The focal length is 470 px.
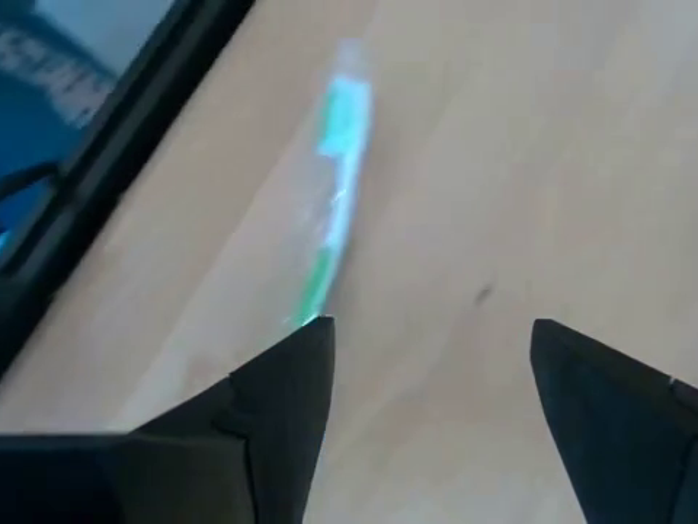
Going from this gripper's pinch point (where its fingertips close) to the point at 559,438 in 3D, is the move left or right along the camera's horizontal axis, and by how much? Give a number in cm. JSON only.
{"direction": "right", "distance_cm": 2.1}

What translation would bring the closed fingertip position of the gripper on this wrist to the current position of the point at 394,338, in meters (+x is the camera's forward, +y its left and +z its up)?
(0.067, 0.004, -0.010)

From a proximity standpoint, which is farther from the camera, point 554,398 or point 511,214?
point 511,214

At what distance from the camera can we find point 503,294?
0.172m

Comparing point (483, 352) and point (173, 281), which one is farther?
point (173, 281)

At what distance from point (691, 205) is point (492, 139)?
0.080 meters

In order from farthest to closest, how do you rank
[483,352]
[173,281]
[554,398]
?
[173,281], [483,352], [554,398]

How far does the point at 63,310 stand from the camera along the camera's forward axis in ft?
0.644

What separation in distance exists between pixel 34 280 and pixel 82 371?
0.134ft

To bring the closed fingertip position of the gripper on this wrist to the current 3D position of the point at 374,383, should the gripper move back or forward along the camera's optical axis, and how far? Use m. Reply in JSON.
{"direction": "forward", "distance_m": 0.065}

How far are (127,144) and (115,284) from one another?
2.25 inches

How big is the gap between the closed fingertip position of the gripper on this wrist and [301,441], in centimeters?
4.1

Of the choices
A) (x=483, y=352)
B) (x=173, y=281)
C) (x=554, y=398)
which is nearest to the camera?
(x=554, y=398)

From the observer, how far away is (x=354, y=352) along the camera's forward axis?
17.6cm

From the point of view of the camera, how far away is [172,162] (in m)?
0.201

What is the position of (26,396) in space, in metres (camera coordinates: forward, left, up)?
(0.192, 0.122, -0.051)

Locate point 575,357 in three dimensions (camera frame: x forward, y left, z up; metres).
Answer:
(0.082, -0.041, -0.017)

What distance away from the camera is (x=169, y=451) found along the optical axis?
0.140 feet

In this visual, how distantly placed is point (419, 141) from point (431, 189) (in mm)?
21

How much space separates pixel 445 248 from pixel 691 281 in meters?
0.092

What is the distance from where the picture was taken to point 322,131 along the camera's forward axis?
0.630 ft

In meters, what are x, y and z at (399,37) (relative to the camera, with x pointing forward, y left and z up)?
(0.196, -0.021, 0.094)

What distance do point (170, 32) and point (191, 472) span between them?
208 millimetres

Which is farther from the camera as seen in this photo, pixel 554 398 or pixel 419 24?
pixel 419 24

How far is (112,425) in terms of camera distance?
18.5 centimetres

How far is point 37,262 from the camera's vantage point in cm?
19.6

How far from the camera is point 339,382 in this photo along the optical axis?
17.5 cm
